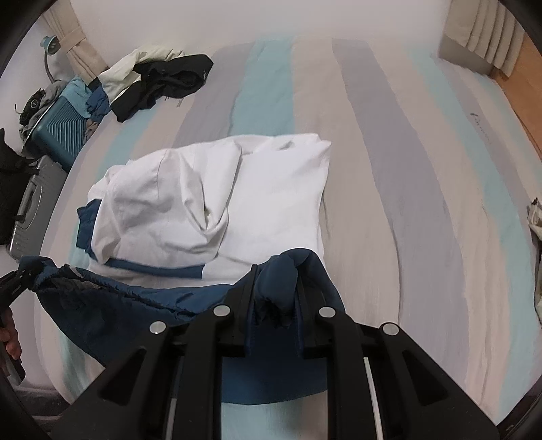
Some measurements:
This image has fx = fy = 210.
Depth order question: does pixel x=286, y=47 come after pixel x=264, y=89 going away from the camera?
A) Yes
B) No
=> A
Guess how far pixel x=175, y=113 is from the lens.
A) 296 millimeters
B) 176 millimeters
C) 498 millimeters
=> C
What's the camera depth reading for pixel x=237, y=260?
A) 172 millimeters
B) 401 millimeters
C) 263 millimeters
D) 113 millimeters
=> C
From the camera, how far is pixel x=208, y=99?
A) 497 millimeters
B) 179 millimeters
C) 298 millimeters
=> A
